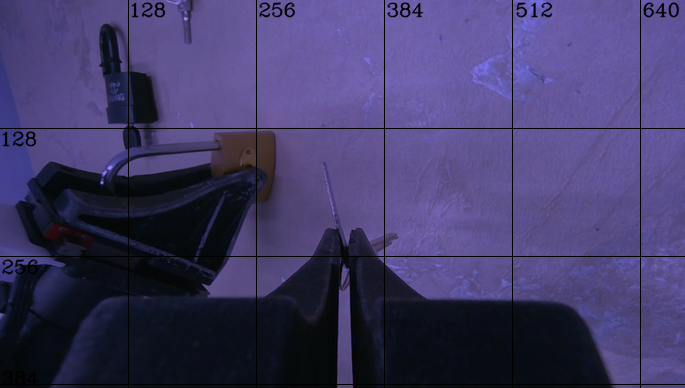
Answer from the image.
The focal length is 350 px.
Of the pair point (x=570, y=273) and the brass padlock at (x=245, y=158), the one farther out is the brass padlock at (x=245, y=158).
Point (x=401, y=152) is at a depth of 21.5 cm.
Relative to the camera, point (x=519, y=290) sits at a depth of 19.4 cm.
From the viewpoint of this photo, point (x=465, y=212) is 20.1 cm away.
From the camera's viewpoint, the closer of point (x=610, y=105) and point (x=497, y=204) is point (x=610, y=105).
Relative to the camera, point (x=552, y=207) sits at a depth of 17.6 cm.
